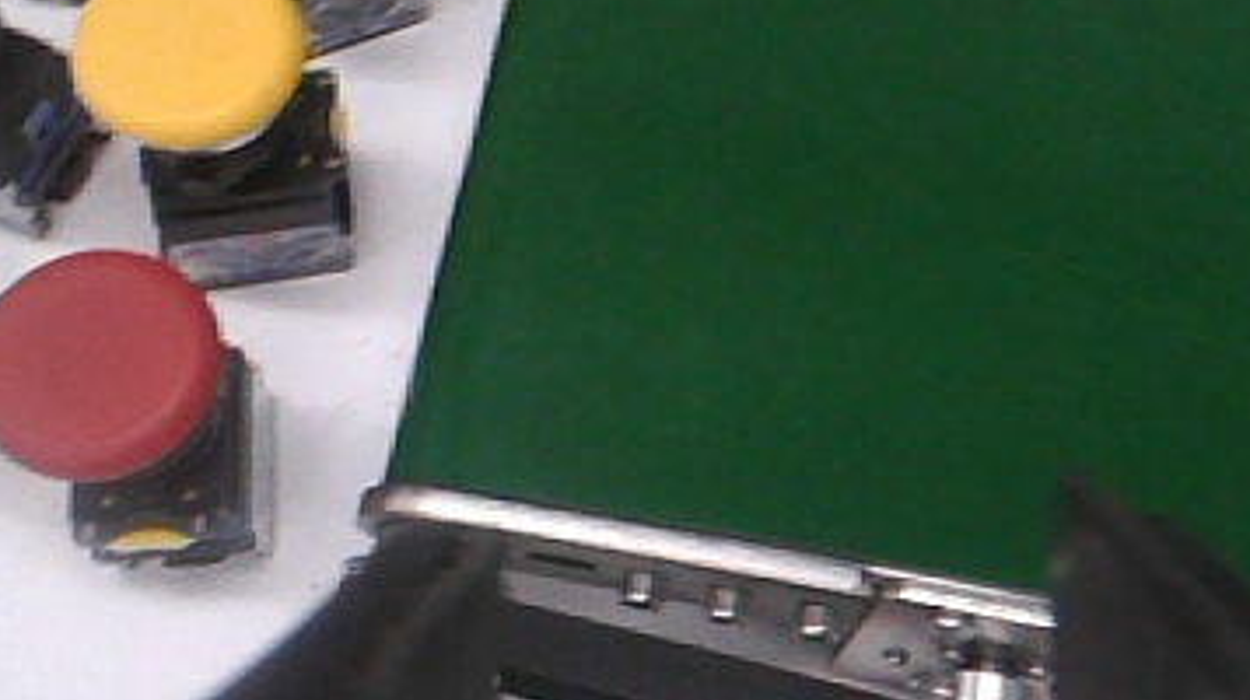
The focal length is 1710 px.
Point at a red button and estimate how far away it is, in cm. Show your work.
Location: (96, 362)
Edge pixels: (14, 283), (177, 446)
Span in pixels = sqrt((177 - 14)^2 + (446 - 283)^2) = 231 px
Physical span: about 3.8 cm
Distance from the camera = focal length * physical span / span in pixels = 1710 * 3.8 / 231 = 28.1 cm
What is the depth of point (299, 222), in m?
0.336
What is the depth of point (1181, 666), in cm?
10.0
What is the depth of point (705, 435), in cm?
27.9
